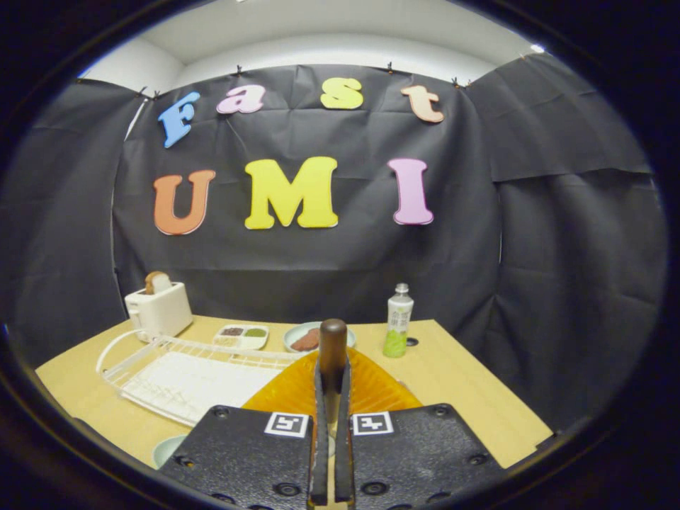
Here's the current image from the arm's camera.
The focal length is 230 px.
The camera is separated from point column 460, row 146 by 0.812 m.
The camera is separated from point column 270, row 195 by 0.790 m.
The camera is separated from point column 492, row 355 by 0.755 m.
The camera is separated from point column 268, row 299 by 0.811 m.
